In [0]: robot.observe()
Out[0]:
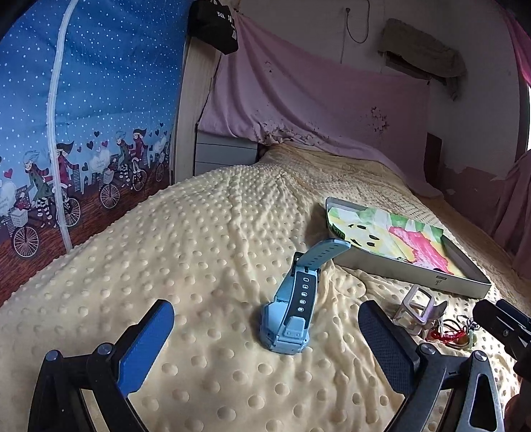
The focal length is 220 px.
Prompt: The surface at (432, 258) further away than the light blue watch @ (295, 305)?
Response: yes

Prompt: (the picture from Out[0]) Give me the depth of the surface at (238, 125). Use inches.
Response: 50.2 in

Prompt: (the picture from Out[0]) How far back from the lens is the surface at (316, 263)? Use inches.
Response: 6.2 in

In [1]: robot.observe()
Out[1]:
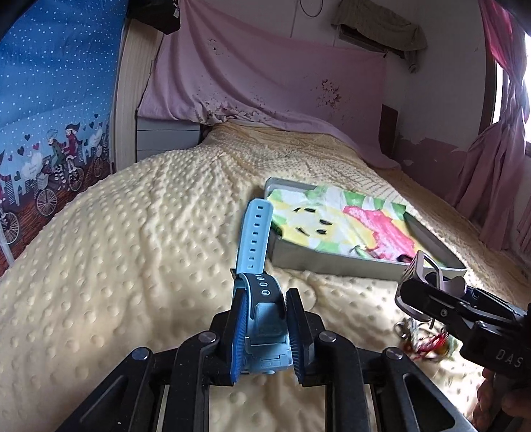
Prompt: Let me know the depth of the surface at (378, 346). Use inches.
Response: 5.7 in

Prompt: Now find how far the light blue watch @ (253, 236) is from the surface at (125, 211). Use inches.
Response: 7.8 in

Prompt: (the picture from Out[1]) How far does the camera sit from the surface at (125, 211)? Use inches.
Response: 9.5 in

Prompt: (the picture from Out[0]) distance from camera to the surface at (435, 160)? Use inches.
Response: 56.0 in

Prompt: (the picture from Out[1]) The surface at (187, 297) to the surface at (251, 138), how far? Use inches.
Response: 41.5 in

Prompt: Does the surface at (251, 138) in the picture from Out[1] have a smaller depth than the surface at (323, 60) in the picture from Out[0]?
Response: yes

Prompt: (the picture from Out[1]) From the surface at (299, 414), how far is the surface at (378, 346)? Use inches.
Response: 3.6 in

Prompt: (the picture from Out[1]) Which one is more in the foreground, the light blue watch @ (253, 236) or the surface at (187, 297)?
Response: the light blue watch @ (253, 236)

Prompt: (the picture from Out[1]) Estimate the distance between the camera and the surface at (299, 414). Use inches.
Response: 3.7 in

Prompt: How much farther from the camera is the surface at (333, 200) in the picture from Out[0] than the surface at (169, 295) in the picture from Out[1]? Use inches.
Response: 12.9 in

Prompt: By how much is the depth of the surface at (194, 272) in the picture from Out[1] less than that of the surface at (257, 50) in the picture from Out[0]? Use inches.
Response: 45.8 in

